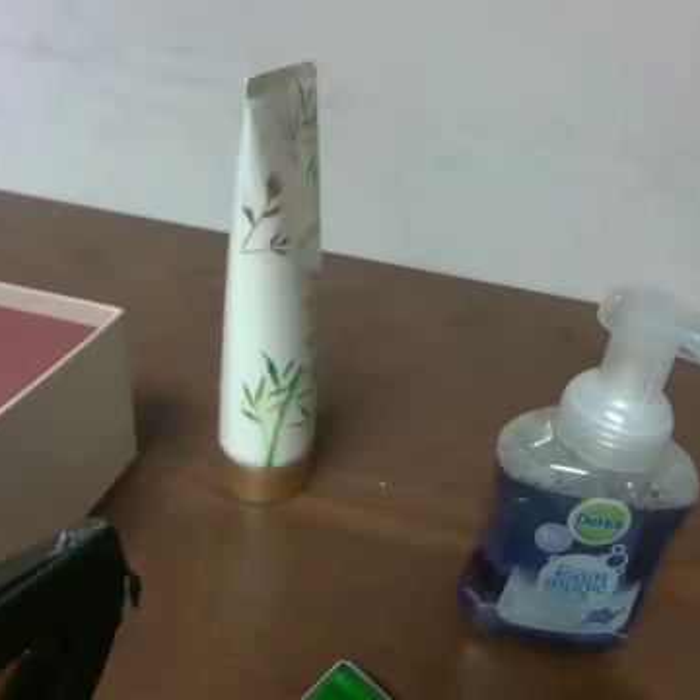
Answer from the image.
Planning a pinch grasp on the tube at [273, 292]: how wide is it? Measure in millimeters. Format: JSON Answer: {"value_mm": 37}
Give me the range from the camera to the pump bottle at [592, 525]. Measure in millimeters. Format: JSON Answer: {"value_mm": 239}
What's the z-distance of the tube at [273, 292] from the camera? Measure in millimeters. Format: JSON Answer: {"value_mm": 266}
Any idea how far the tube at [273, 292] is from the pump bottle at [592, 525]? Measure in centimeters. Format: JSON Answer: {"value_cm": 15.8}
